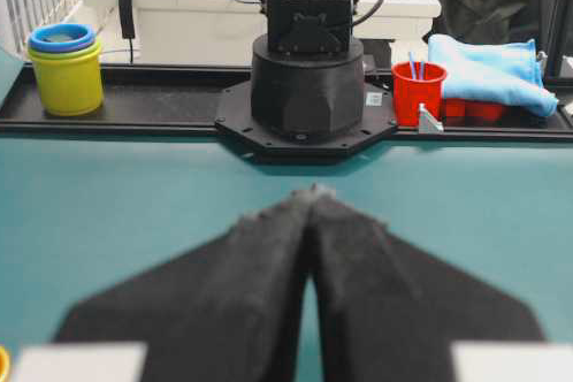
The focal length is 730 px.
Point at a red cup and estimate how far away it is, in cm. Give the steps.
Position in the image: (418, 93)
Opposite edges: (392, 95), (441, 95)
Apparent span = 441 - 392 = 49 px
Real span: about 4.9 cm
Depth = focal length * real span / apparent span = 730 * 4.9 / 49 = 73.0 cm
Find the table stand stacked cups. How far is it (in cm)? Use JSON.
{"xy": [65, 66], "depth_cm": 73.0}
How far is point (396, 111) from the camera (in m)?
0.763
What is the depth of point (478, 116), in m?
0.790
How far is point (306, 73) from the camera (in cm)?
64.4
